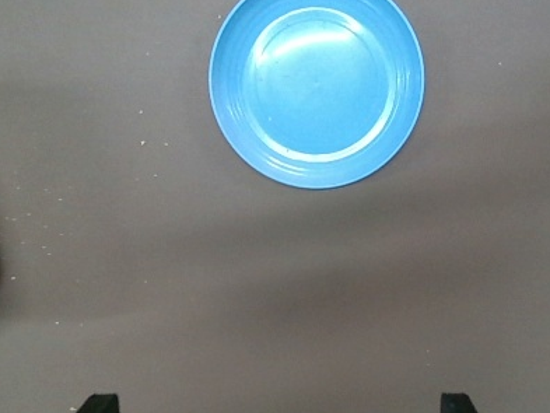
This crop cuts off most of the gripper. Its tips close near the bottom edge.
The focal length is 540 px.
[INFO] the blue plate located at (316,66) horizontal side vs hand: Right.
[INFO] the blue plate depth along approach from fingertips: 14 inches.
